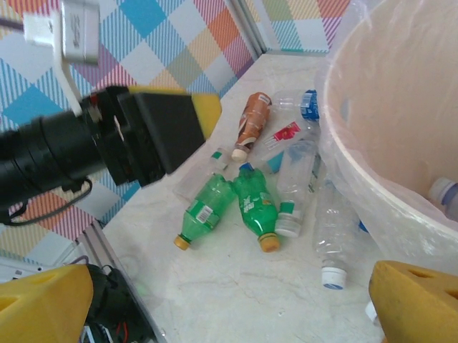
Along the gripper's pointing axis, does a displacement of 0.16 meters leave the fingertips short of the plane level with the pale plastic bottle at (299, 167)? Return JSON.
Answer: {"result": true}
Robot gripper question: is the green bottle at (258, 210) within 0.2 meters of the fingertips in a straight line? Return JSON.
Answer: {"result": false}
Toward which side edge of the image should the pale plastic bottle at (299, 167) be moved to line up with the gripper? Return JSON.
Answer: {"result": "left"}
